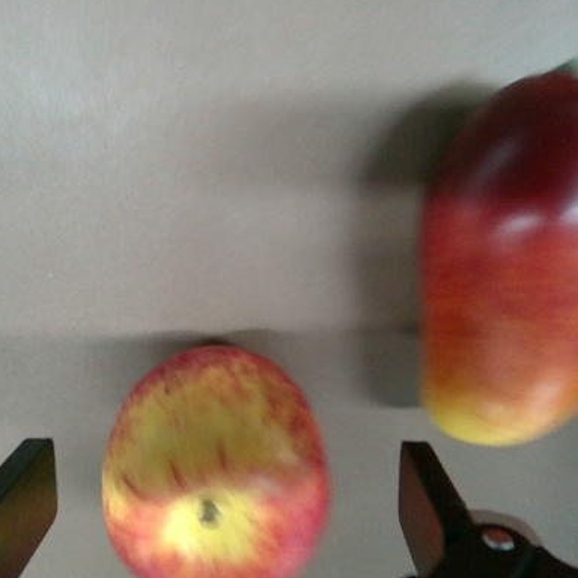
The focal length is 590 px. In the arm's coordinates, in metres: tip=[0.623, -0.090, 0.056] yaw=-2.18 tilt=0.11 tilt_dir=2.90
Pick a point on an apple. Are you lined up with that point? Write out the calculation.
Apple: pixel (215, 471)
Where the gripper would land: (227, 472)
Error right in the picture ≈ -0.003 m
Error up in the picture ≈ 0.003 m
Picture right, in the arm's axes = (cos(yaw), sin(yaw)) = (cos(-2.18), sin(-2.18)) = (-0.572, -0.820)
Picture up, in the arm's axes = (-sin(yaw), cos(yaw)) = (0.820, -0.572)
Move = error right × picture right + error up × picture up = -0.003 × (-0.572, -0.820) + 0.003 × (0.820, -0.572) = (0.004, 0.001) m
Target = tip + move = (0.623, -0.090) + (0.004, 0.001) = (0.627, -0.089) m
Length of the move = √(0.004² + 0.001²) = 0.004 m
Lined up (within 0.02 m)? 0.004 < 0.02, so yes
